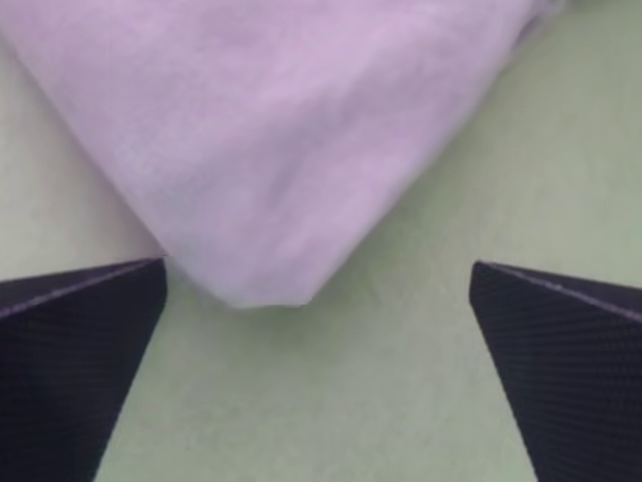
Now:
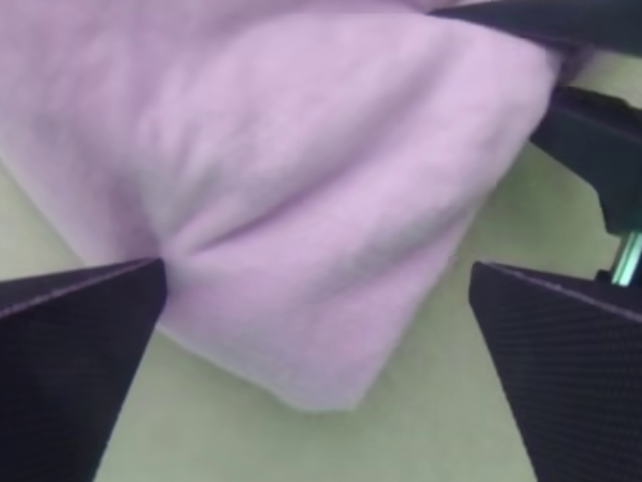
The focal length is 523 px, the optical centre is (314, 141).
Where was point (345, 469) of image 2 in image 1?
[330, 398]
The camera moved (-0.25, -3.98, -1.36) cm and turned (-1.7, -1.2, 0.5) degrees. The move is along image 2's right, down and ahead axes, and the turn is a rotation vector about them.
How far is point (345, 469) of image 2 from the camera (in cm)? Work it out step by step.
Match in image 1: (330, 398)
Lens distortion: too large to triangulate
Depth by eye ≈ 14.4 cm
